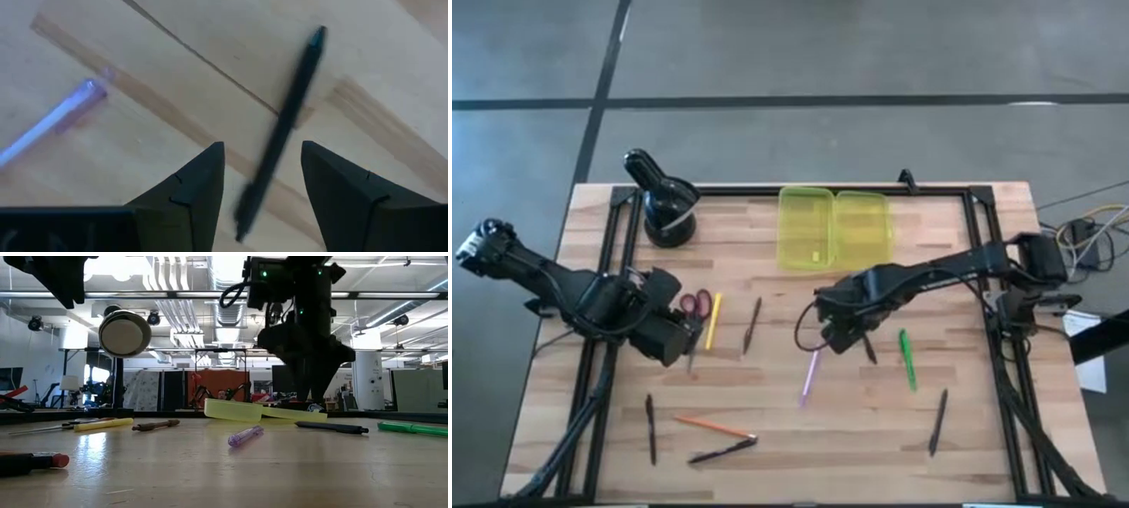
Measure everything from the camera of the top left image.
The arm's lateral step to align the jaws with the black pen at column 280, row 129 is 1.1 centimeters right.
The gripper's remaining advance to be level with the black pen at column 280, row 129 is 4.2 centimeters.
